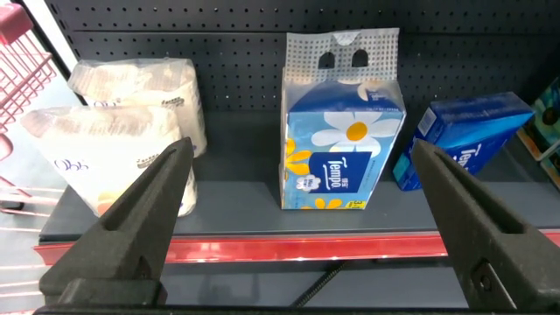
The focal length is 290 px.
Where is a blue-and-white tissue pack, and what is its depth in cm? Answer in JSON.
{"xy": [343, 105], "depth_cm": 31.9}
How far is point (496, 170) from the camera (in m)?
0.534
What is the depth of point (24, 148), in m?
1.028
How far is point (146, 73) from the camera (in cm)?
43.9
